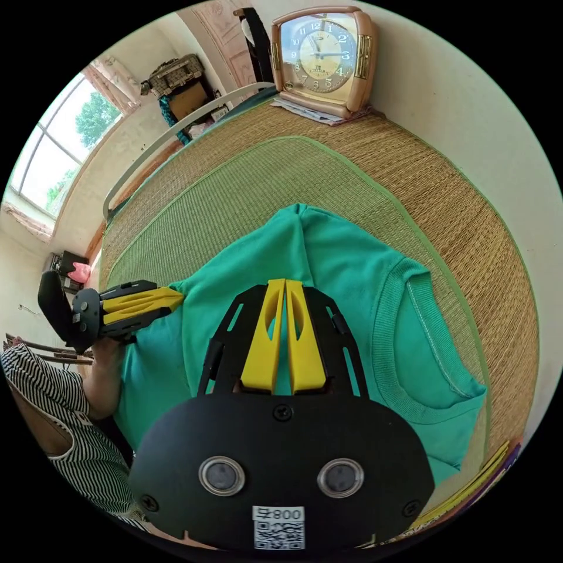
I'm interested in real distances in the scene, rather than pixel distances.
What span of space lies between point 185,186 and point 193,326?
14.58 inches

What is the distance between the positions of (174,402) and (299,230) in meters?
0.346

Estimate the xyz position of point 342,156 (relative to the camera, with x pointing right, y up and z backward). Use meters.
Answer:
(0.107, 0.243, -0.244)

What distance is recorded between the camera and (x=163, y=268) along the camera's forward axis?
0.293 m

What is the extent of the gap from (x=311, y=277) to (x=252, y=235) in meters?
0.100

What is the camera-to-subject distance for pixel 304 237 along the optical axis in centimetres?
21.0

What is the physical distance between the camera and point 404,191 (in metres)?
0.204

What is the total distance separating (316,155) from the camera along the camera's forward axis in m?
0.262

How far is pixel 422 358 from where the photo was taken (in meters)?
0.150

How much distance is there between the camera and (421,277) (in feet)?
0.546

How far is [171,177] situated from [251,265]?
484mm

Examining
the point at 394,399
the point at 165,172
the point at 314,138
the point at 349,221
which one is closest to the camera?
the point at 394,399

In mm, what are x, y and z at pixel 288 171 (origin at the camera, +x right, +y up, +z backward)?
(6, 216, -270)

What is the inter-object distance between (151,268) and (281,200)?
1.048 ft

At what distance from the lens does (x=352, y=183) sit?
0.230m

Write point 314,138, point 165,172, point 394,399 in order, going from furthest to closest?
point 165,172 > point 314,138 > point 394,399

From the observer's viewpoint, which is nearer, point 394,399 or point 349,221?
point 394,399

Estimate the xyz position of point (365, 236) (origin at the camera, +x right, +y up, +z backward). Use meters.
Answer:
(0.104, 0.065, -0.195)

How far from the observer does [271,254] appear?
0.211m

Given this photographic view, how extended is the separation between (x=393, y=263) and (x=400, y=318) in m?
0.067

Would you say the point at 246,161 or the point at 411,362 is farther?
the point at 246,161

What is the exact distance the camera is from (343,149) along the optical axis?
0.252 m
